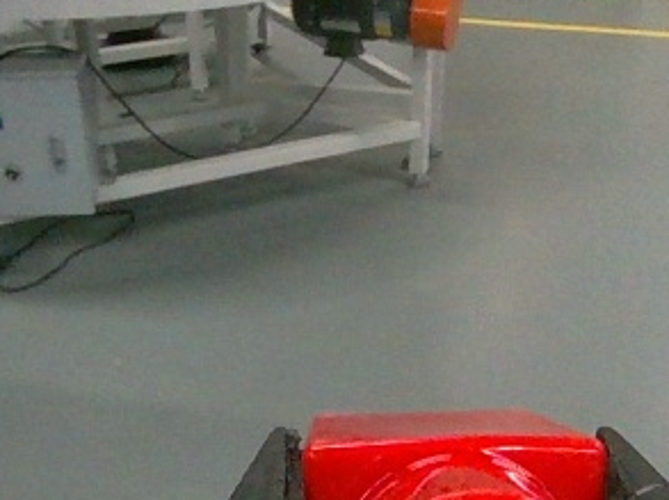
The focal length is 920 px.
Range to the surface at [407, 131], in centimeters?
239.1 centimeters.
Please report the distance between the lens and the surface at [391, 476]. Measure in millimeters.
89 millimeters.
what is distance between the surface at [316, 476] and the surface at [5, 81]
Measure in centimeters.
188.9 centimeters.
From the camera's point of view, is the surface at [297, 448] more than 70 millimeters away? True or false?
True.
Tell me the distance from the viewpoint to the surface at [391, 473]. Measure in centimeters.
9.0 centimeters.
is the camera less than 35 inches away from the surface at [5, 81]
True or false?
False.
